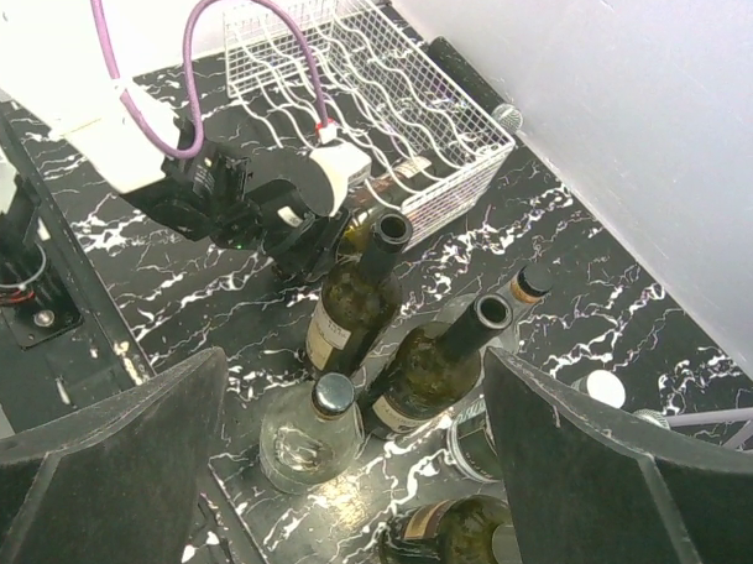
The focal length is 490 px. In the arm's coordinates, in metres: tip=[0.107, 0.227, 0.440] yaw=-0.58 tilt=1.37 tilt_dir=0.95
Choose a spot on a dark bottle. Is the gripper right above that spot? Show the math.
Dark bottle: pixel (359, 306)
Spot straight below the gripper: (281, 501)
Error right in the image ≈ 0.044 m
Error up in the image ≈ 0.135 m
Image right, in the arm's axes = (cos(yaw), sin(yaw)) = (cos(-0.58), sin(-0.58)) = (0.836, -0.548)
Image up, in the arm's axes = (-sin(yaw), cos(yaw)) = (0.548, 0.836)
Move = error right × image right + error up × image up = 0.044 × (0.836, -0.548) + 0.135 × (0.548, 0.836) = (0.111, 0.089) m
Target = tip + move = (0.107, 0.227) + (0.111, 0.089) = (0.218, 0.316) m
Distance to move = √(0.111² + 0.089²) = 0.142 m
Lined up (within 0.02 m)? 0.142 ≥ 0.02, so no
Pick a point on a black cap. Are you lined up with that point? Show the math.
Black cap: pixel (534, 278)
Spot straight below the gripper: (281, 501)
Error right in the image ≈ 0.182 m
Error up in the image ≈ 0.151 m
Image right, in the arm's axes = (cos(yaw), sin(yaw)) = (cos(-0.58), sin(-0.58)) = (0.836, -0.548)
Image up, in the arm's axes = (-sin(yaw), cos(yaw)) = (0.548, 0.836)
Move = error right × image right + error up × image up = 0.182 × (0.836, -0.548) + 0.151 × (0.548, 0.836) = (0.235, 0.026) m
Target = tip + move = (0.107, 0.227) + (0.235, 0.026) = (0.342, 0.253) m
Distance to move = √(0.235² + 0.026²) = 0.236 m
Lined up (within 0.02 m)? 0.236 ≥ 0.02, so no
